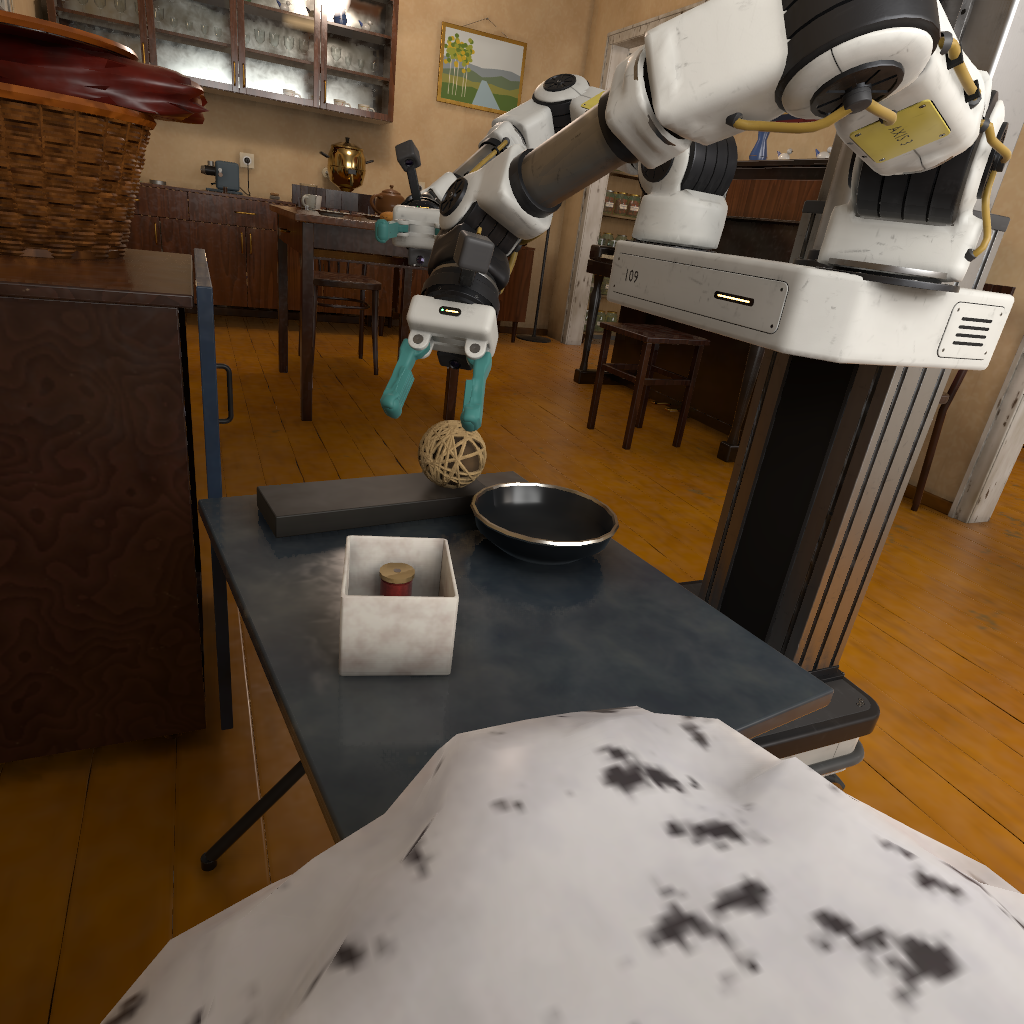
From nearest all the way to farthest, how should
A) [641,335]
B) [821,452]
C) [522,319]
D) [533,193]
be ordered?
[533,193], [821,452], [641,335], [522,319]

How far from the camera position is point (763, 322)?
2.203 ft

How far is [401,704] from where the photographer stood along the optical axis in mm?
485

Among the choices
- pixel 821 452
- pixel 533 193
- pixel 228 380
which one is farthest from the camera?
pixel 228 380

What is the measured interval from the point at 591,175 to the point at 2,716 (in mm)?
1016

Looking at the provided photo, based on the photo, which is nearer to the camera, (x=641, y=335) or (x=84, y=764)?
(x=84, y=764)

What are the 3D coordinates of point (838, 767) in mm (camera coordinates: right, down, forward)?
(475, 372, 978)

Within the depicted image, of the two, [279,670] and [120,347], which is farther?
[120,347]

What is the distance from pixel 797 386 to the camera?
953 millimetres

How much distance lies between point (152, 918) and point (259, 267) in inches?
155.93

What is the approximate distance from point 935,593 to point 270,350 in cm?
334.9

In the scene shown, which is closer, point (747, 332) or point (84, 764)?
point (747, 332)

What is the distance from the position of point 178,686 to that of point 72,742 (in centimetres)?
16.0

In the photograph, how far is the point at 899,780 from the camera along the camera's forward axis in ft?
3.965

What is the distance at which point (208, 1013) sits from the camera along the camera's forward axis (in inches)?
6.86

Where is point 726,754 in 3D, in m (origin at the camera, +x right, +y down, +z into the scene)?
(0.081, 0.091, 0.252)

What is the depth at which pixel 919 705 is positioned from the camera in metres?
1.429

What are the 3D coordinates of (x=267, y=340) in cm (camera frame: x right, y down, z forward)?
(-145.3, -101.9, 399.0)

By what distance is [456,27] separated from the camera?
14.389 ft

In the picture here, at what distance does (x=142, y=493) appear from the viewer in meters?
0.873

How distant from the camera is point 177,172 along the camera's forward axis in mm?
4133

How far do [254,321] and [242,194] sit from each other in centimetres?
79.0

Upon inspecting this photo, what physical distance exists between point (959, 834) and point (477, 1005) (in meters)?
1.286
